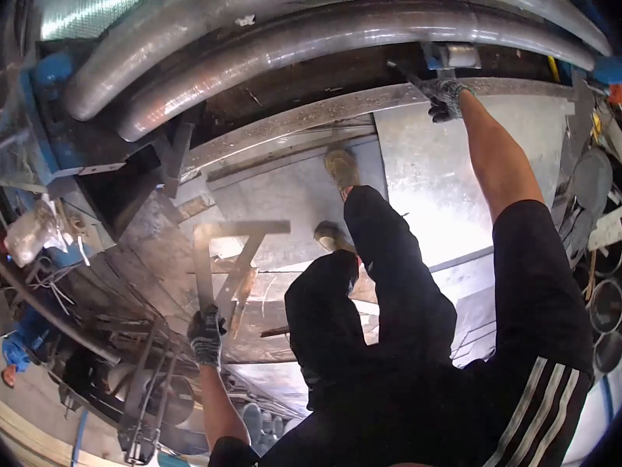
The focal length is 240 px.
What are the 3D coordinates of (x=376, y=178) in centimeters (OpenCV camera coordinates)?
(25.1, -20.6, 87.0)

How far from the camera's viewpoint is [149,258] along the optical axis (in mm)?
1183

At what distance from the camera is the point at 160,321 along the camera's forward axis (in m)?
1.586

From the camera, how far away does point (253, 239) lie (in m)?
0.614

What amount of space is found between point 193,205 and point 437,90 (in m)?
1.050

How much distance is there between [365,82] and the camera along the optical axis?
729mm

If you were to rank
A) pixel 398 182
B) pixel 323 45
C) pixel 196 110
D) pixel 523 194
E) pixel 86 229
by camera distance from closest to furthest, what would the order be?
1. pixel 523 194
2. pixel 323 45
3. pixel 86 229
4. pixel 196 110
5. pixel 398 182

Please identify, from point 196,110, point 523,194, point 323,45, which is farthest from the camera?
point 196,110

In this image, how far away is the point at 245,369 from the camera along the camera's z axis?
2178 mm

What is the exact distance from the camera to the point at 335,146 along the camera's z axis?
820 mm

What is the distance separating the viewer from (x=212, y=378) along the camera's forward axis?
0.417 m

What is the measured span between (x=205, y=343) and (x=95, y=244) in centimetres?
47.7

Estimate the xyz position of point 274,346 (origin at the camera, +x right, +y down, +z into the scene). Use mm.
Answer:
(-292, 943, 1804)

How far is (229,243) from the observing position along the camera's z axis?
119.4 centimetres

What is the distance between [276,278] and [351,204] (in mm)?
754

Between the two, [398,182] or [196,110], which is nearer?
[196,110]

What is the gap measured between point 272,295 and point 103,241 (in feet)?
3.300

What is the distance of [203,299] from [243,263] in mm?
143

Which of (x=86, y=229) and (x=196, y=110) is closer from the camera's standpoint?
(x=86, y=229)

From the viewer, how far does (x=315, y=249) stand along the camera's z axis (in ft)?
3.600

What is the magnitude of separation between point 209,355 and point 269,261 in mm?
740

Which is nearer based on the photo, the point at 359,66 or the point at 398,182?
the point at 359,66

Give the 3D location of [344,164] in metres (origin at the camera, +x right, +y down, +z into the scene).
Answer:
(0.122, -0.249, 0.839)
